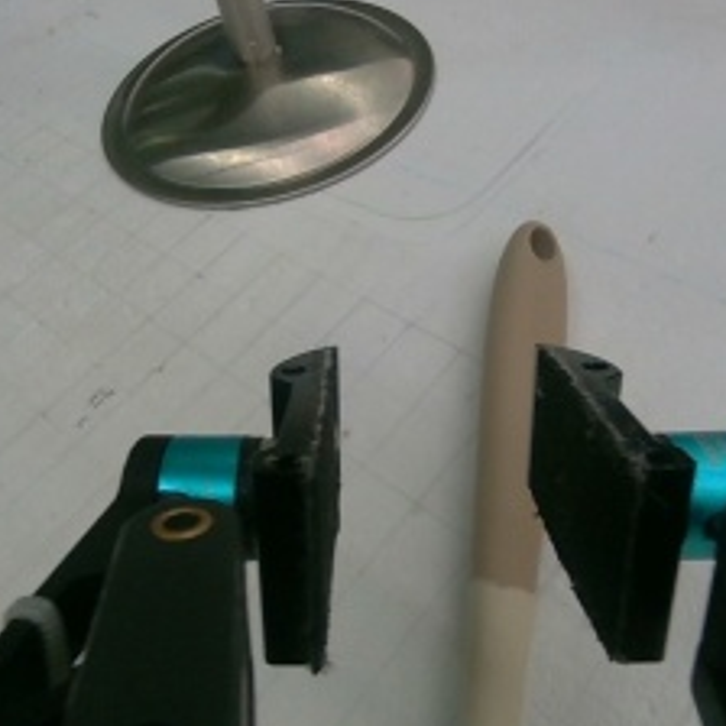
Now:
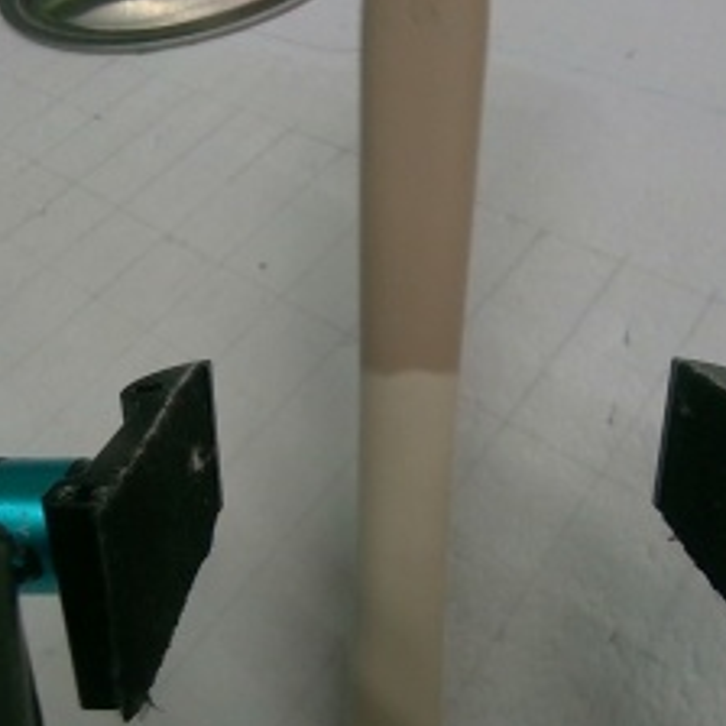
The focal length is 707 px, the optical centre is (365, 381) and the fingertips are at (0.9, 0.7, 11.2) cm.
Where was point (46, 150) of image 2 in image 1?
[159, 307]
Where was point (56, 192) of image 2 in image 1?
[170, 351]
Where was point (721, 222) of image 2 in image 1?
[719, 413]
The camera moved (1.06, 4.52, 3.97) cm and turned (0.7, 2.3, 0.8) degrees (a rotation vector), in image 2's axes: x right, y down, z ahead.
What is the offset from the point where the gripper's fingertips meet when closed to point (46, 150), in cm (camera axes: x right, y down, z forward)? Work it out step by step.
Match in image 1: (159, 307)
Lens distortion: small
Corrected for the turn = (159, 307) rotated by (-0.7, -2.3, -0.8) degrees = (127, 318)
Disparity in y = 318 - 150 = 168 px
Pixels from centre = 318 - 381 = -63 px
Depth = (focal length · move down - pixels from centre · move ahead) / disparity = (707 · 4.52 - (-63) · 3.97) / 168 = (3195.64 - (-250.11)) / 168 = 3445.75 / 168 = 20.5 cm
Right of the camera = (x - centre x) · depth / focal length = (46 - 365) · 20.5 / 707 = -9.2 cm
Down from the camera = (y - centre y) · depth / focal length = (150 - 381) · 20.5 / 707 = -6.7 cm
From the fingertips = (right, down, depth) - fingertips = (-9.2, -6.7, 20.5) - (0.9, 0.7, 11.2) = (-10.1, -7.4, 9.3) cm
Between the fingers? no
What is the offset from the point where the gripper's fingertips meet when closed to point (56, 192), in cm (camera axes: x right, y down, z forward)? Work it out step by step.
Match in image 1: (170, 351)
Lens distortion: small
Corrected for the turn = (170, 351) rotated by (-0.7, -2.3, -0.8) degrees = (139, 362)
Disparity in y = 362 - 192 = 170 px
Pixels from centre = 362 - 381 = -19 px
Depth = (focal length · move down - pixels from centre · move ahead) / disparity = (707 · 4.52 - (-19) · 3.97) / 170 = (3195.64 - (-75.43)) / 170 = 3271.07 / 170 = 19.2 cm
Right of the camera = (x - centre x) · depth / focal length = (56 - 365) · 19.2 / 707 = -8.4 cm
Down from the camera = (y - centre y) · depth / focal length = (192 - 381) · 19.2 / 707 = -5.1 cm
From the fingertips = (right, down, depth) - fingertips = (-8.4, -5.1, 19.2) - (0.9, 0.7, 11.2) = (-9.3, -5.8, 8.0) cm
Between the fingers? no
